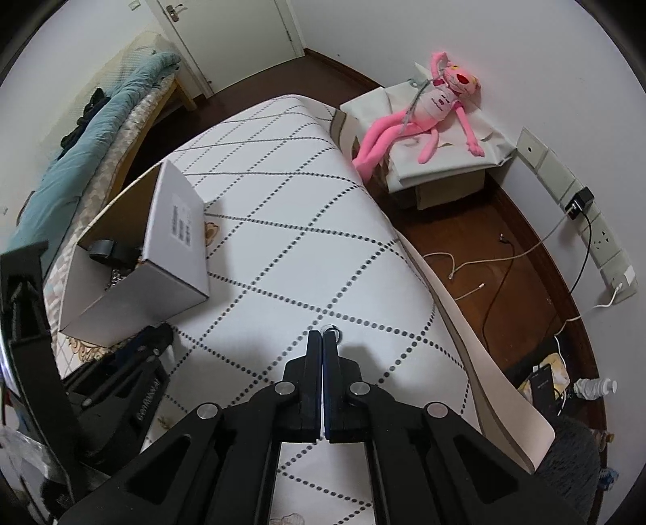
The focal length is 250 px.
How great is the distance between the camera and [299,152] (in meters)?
0.231

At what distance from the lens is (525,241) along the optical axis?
509mm

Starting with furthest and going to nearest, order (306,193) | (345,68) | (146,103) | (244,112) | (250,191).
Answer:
(345,68) → (146,103) → (244,112) → (250,191) → (306,193)

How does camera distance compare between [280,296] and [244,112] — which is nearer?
[280,296]

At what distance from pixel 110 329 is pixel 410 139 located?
0.695 metres

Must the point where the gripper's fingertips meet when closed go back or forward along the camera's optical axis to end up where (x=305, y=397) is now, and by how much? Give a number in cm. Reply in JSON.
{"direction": "back", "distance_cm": 5.6}

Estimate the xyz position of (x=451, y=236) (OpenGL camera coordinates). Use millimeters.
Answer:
(353, 102, -600)

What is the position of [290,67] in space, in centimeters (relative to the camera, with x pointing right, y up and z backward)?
(-23.6, 159.4, -142.4)

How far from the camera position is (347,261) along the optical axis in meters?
0.169

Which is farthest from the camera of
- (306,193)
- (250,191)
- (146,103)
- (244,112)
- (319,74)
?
(319,74)

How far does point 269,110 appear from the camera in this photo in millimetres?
295

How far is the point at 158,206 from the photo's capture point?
15.2cm

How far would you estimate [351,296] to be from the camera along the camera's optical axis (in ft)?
0.521

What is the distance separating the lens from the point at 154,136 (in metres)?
1.531

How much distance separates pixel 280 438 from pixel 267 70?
7.564 feet

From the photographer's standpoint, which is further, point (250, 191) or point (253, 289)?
point (250, 191)

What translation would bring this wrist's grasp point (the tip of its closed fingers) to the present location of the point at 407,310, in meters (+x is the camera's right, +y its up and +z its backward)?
(0.052, 0.014, -0.017)

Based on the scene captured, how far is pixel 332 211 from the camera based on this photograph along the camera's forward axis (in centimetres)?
18.9

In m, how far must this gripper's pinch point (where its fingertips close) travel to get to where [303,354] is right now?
0.030

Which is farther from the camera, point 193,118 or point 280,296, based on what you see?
point 193,118

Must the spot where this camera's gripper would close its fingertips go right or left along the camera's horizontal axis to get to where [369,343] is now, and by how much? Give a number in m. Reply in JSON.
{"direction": "right", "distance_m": 0.028}

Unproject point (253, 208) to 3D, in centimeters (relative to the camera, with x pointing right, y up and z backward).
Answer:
(-6.1, 6.0, -21.5)

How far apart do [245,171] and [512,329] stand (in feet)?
2.109

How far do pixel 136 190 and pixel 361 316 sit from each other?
0.757ft

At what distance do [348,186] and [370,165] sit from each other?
1.230ft

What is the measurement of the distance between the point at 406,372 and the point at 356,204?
0.415 ft

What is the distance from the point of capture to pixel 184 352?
0.570 ft
